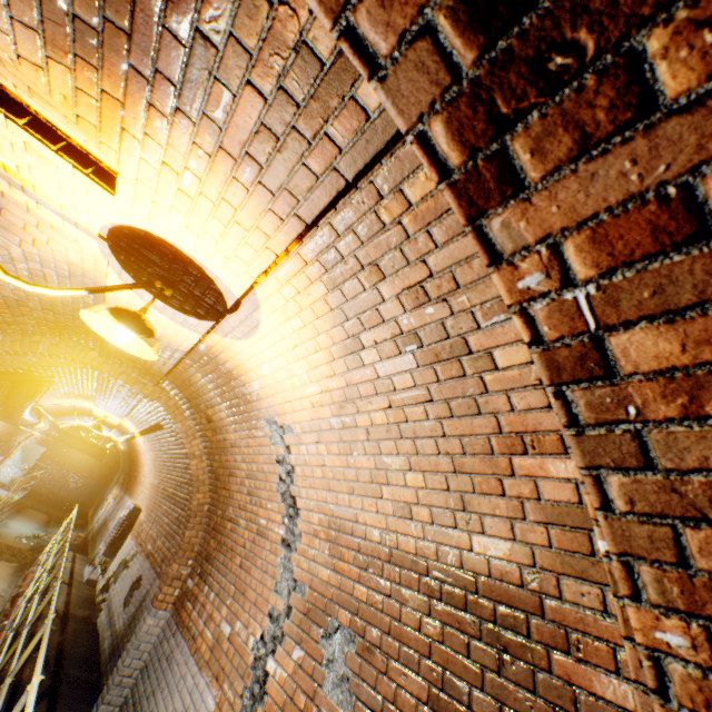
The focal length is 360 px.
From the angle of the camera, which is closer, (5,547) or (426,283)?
(426,283)

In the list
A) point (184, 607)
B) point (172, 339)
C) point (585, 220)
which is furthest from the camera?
point (184, 607)

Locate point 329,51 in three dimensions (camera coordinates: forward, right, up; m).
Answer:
(1.00, -0.07, 0.85)

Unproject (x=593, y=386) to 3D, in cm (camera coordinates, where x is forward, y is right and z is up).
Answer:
(59, 40, -5)

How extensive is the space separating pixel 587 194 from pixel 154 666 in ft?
20.2

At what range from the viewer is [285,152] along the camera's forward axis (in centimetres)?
131

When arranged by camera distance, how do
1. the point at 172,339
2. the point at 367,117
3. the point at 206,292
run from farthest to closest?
the point at 172,339 → the point at 206,292 → the point at 367,117

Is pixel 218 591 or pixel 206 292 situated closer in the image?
pixel 206 292

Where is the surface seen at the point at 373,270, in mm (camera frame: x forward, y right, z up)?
(1677, 81, 401)

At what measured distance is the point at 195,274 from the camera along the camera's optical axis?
88.2 inches

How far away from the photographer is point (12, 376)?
661 cm

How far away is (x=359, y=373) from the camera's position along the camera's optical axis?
2.13 metres

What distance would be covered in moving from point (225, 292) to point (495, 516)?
77.9 inches

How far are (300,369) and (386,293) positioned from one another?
1121 millimetres

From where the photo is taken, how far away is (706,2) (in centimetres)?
34

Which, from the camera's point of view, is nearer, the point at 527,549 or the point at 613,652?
the point at 613,652

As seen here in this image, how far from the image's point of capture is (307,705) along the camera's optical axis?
91.7 inches

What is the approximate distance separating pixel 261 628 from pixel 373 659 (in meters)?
1.49

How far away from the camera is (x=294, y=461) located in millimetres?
3156

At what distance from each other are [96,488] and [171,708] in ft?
82.2

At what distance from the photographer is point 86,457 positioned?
75.9 feet

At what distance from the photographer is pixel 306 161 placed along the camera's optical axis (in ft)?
4.29

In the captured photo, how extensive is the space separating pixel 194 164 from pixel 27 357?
6.92 m
